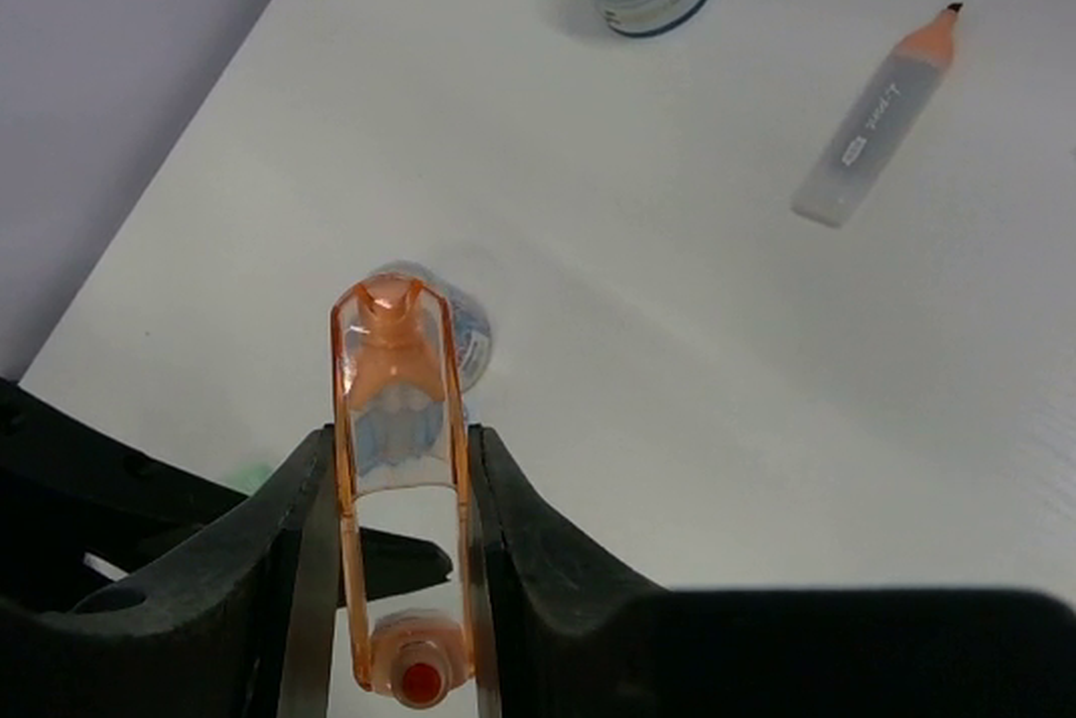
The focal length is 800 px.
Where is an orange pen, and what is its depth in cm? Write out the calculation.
Position in the image: (907, 75)
Endpoints: (814, 219), (957, 4)
Apparent size = sqrt((957 - 814)^2 + (219 - 4)^2) = 258 px
Physical size ≈ 10.3 cm
Distance = focal length * physical size / apparent size = 800 * 10.3 / 258 = 31.9 cm
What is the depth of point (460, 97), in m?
0.467
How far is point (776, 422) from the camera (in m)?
0.326
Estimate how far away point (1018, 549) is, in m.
0.272
